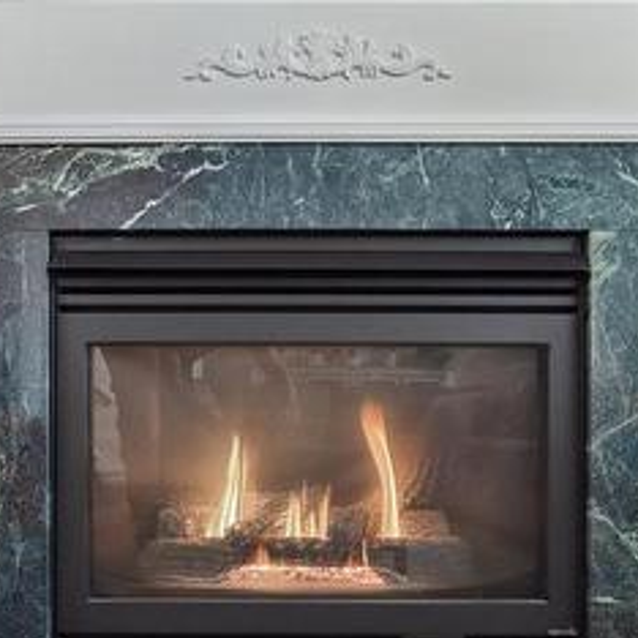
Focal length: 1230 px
how far apart the carved decorative medallion seen at (317, 61) and the black metal fireplace frame seen at (333, 625) 0.96 meters
Any idea how far the flame seen at (383, 470) is from the fireplace glass panel seen at (317, 470)? 0.12 meters
Out of the carved decorative medallion and the flame seen at (383, 470), which has the greater longest dimension? the carved decorative medallion
How long is the fireplace glass panel physically? 0.78 meters
